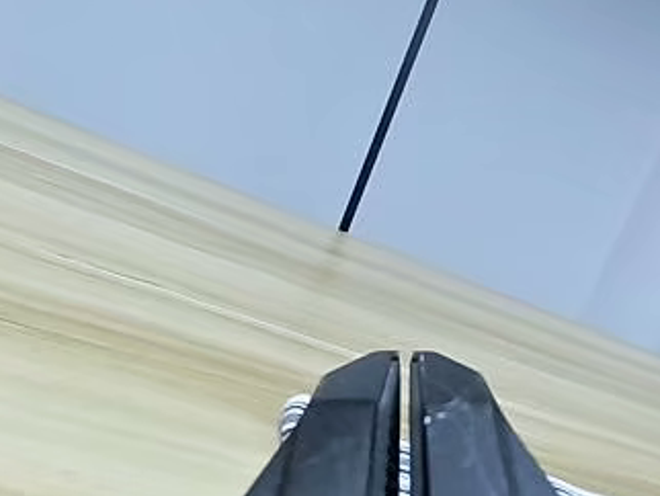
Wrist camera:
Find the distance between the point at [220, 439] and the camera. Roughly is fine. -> Approx. 10 inches
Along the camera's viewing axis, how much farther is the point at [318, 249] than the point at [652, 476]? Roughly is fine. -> Approx. 13 inches
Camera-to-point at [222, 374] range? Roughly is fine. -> Approx. 13 inches
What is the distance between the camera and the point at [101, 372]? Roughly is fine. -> Approx. 11 inches
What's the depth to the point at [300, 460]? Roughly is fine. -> Approx. 3 inches
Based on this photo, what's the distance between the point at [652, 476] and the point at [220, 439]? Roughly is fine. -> Approx. 12 inches
